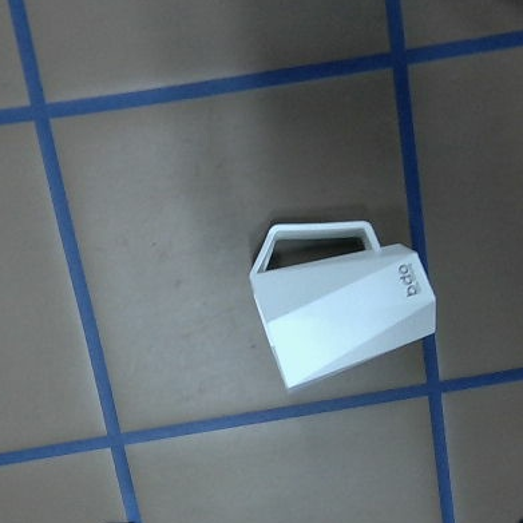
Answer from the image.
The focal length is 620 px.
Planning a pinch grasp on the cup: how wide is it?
107 mm
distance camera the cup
378 mm
